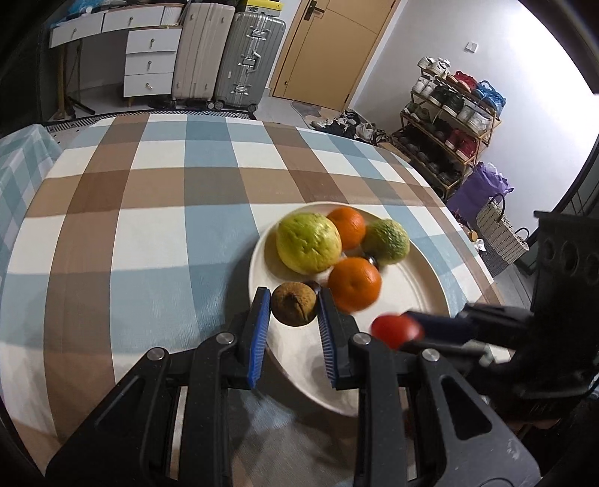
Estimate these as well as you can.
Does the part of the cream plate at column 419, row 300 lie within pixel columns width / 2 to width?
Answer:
yes
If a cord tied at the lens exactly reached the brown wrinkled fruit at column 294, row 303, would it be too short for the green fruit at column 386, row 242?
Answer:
yes
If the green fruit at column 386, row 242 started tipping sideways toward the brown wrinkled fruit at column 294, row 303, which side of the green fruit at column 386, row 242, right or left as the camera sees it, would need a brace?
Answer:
left
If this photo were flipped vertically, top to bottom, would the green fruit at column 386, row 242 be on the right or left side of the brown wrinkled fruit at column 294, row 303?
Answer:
right
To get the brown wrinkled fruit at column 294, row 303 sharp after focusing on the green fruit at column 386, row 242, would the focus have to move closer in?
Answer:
yes
